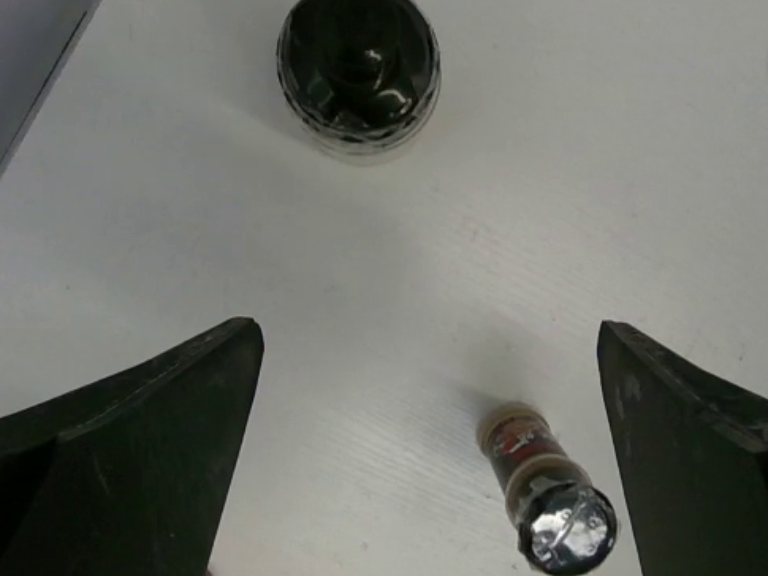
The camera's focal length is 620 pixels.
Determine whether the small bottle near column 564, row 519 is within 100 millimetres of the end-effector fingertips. nope
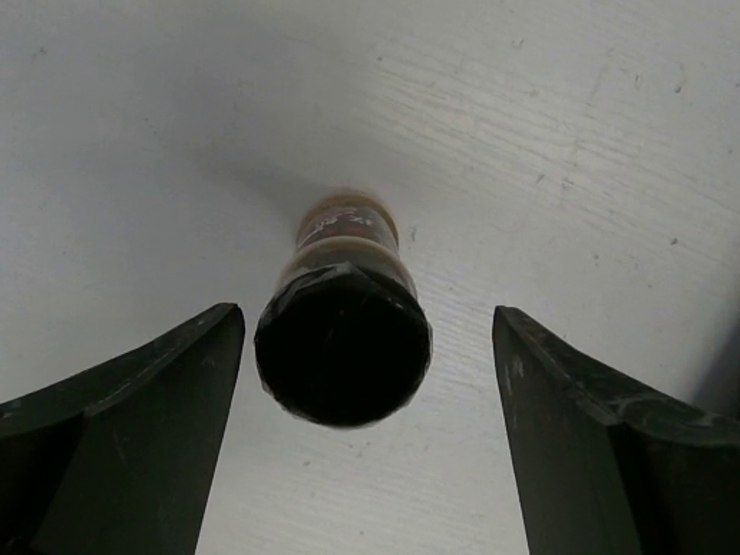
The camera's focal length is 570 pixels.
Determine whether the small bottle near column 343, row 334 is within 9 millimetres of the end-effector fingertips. nope
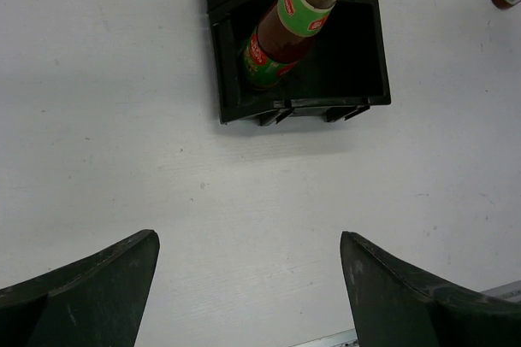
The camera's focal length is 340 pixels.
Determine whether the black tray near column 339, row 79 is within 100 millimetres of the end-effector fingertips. nope
